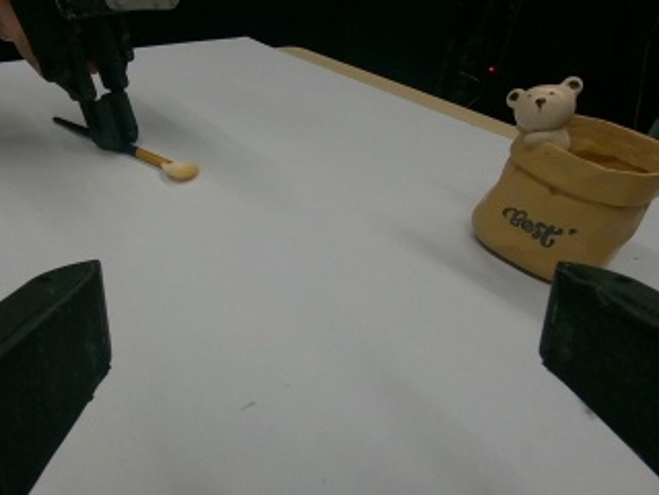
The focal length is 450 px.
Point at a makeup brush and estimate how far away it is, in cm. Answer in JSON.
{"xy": [182, 170], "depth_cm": 32.9}
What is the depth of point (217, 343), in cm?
21.0
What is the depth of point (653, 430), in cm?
6.7
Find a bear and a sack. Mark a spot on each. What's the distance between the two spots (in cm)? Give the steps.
Bear: at (542, 104), depth ~ 22.7 cm
Sack: at (561, 211), depth ~ 23.8 cm
Difference in the image plane ~ 5.6 cm
Depth difference = 23.8 - 22.7 = 1.1 cm
Total distance = sqrt(difference in the image plane**2 + depth difference**2) = sqrt(5.6**2 + 1.1**2) = 5.7 cm
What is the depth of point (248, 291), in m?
0.240
